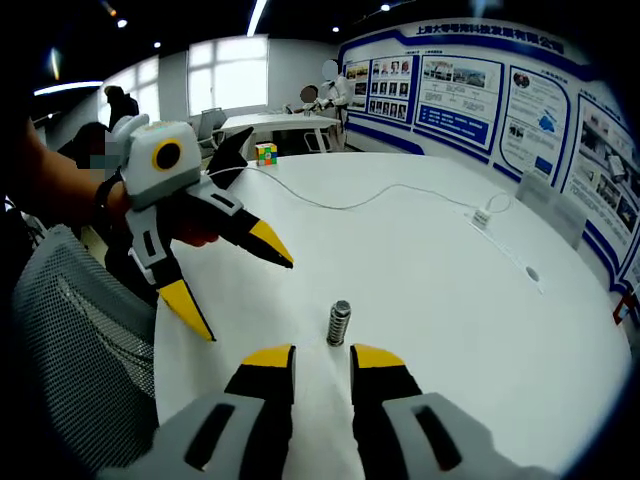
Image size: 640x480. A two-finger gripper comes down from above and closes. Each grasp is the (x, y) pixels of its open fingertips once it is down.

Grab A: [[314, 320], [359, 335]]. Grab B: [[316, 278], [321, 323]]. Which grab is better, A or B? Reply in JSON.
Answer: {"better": "A", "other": "finger_hits_object"}

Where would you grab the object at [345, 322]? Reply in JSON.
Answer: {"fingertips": [[332, 302], [343, 354]]}

